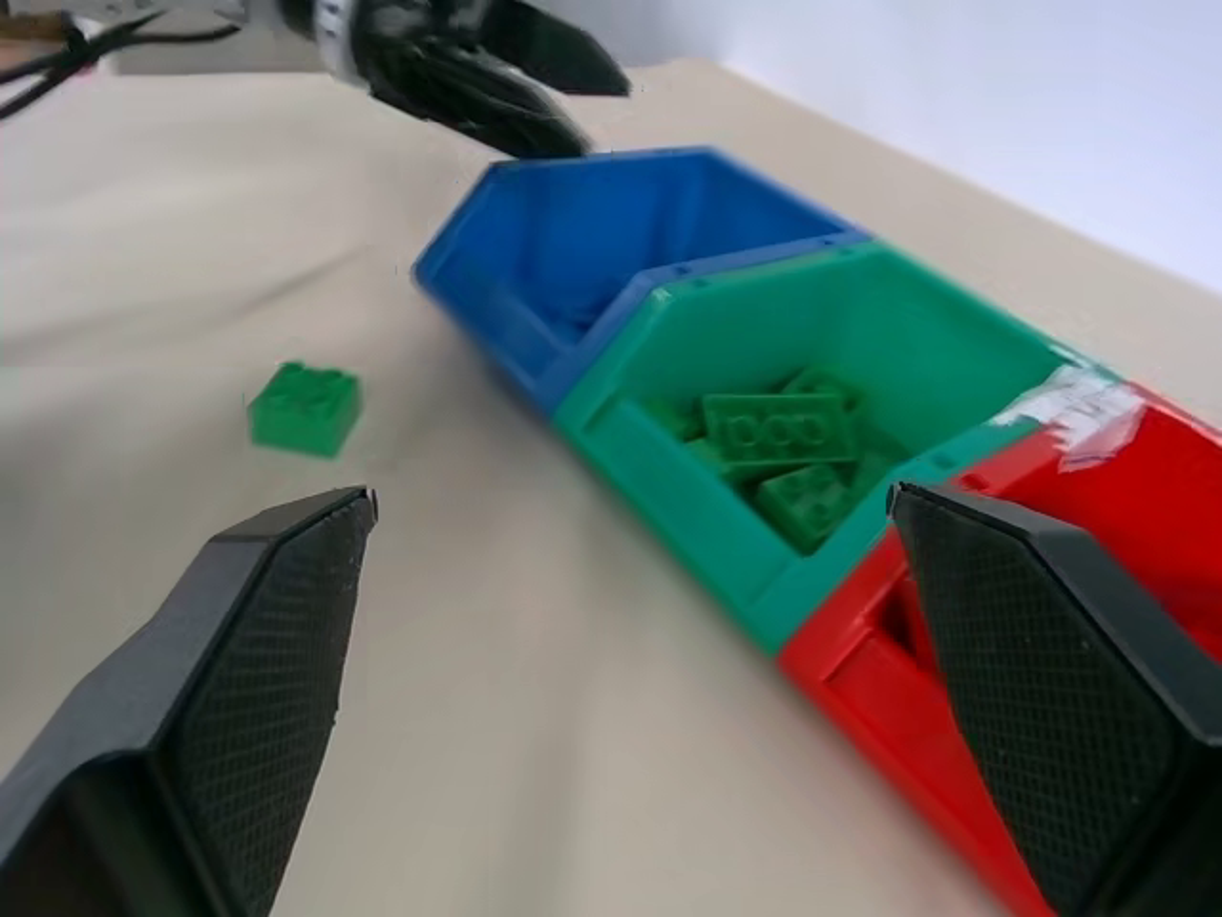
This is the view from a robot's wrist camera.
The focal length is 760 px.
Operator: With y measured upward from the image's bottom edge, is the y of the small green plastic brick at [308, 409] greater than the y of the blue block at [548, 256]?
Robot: no
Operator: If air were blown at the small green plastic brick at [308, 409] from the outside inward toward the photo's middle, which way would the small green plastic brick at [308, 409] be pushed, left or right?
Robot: right
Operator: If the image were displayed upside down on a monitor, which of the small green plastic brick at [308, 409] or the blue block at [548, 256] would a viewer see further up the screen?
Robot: the small green plastic brick
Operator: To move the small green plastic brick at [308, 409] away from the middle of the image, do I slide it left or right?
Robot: left
